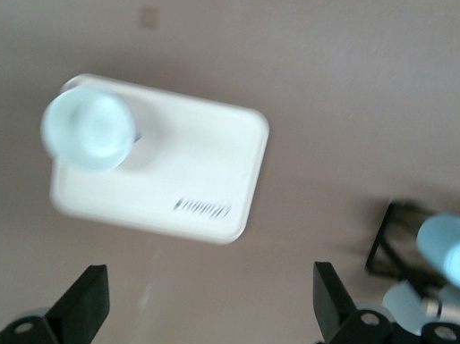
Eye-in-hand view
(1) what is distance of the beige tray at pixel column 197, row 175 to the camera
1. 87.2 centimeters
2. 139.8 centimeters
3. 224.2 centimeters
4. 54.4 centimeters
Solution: 4
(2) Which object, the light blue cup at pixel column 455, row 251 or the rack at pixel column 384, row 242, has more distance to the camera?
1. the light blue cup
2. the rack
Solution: 2
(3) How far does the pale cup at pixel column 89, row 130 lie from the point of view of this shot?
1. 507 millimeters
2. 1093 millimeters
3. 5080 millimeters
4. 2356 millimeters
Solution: 1
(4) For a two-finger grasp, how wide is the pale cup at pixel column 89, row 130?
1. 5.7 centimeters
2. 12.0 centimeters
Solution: 2
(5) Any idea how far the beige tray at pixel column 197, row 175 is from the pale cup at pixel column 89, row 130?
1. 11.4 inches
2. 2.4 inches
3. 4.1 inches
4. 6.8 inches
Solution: 4
